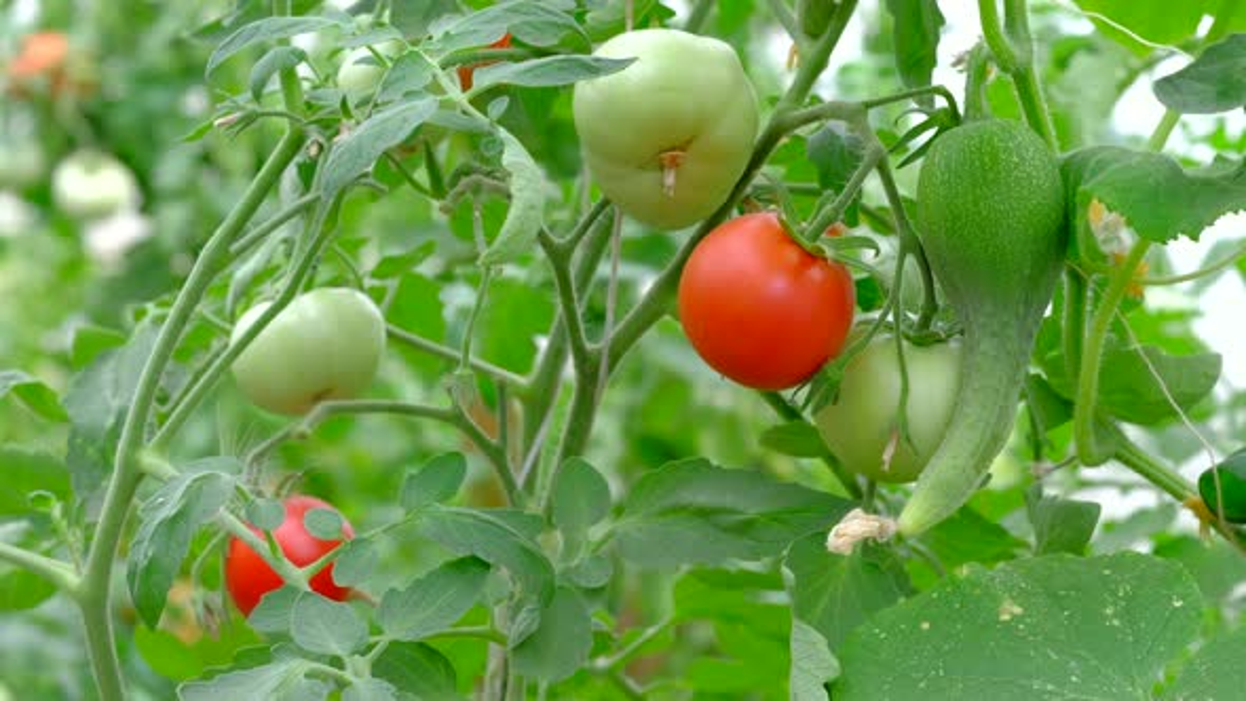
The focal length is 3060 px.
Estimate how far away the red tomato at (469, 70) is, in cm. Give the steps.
Endpoints: (509, 33), (459, 86)
Real size ≈ 2.9 cm
Size in the image = sqrt((509 - 459)^2 + (86 - 33)^2) = 73 px
Depth = focal length * real size / size in the image = 3060 * 2.9 / 73 = 121.6 cm
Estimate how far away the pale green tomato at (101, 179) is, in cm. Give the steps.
Endpoints: (51, 185), (138, 185)
Real size ≈ 11.1 cm
Size in the image = 138 - 51 = 87 px
Depth = focal length * real size / size in the image = 3060 * 11.1 / 87 = 390.4 cm
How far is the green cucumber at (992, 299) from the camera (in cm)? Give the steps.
Endpoints: (979, 120), (958, 509)
Real size ≈ 13.5 cm
Size in the image = sqrt((979 - 958)^2 + (509 - 120)^2) = 390 px
Depth = focal length * real size / size in the image = 3060 * 13.5 / 390 = 105.9 cm
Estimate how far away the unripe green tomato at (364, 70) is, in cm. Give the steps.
Endpoints: (386, 42), (352, 99)
Real size ≈ 2.6 cm
Size in the image = sqrt((386 - 352)^2 + (99 - 42)^2) = 66 px
Depth = focal length * real size / size in the image = 3060 * 2.6 / 66 = 120.5 cm
